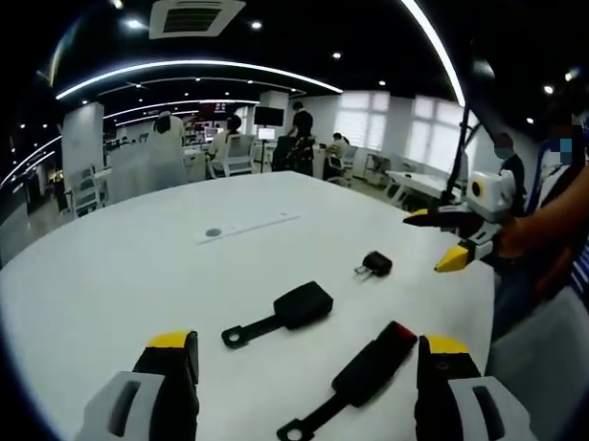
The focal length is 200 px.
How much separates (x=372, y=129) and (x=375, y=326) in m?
4.686

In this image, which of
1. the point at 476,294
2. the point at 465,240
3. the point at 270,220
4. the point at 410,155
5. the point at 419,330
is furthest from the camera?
the point at 410,155

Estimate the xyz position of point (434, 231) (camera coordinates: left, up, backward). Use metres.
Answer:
(-0.500, -0.027, -0.605)

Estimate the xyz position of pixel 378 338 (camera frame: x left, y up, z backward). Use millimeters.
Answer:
(-108, -150, -213)

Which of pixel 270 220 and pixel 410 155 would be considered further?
pixel 410 155

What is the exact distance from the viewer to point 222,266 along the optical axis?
36.6 cm

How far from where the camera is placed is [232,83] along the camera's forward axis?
184.04 inches

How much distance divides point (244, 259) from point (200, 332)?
0.597 feet

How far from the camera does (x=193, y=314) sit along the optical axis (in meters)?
0.254

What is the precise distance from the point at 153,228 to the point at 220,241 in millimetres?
244

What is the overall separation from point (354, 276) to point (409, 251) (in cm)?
21.3

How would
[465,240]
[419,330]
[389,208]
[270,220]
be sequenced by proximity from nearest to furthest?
[465,240] < [419,330] < [270,220] < [389,208]

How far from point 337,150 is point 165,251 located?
4.068 m

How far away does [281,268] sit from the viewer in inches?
14.79

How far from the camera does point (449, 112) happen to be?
2.641 metres

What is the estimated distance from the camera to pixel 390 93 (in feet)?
11.421

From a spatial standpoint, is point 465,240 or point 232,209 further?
point 232,209

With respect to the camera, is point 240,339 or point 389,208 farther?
point 389,208

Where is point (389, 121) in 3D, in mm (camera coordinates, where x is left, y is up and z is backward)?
(-1991, 2215, -3686)

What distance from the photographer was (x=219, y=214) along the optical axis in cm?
59.0

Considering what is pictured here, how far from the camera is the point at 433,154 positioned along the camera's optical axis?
3.125 m

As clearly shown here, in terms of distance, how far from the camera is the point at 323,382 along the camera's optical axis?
0.177 meters

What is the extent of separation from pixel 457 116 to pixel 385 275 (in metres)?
4.182
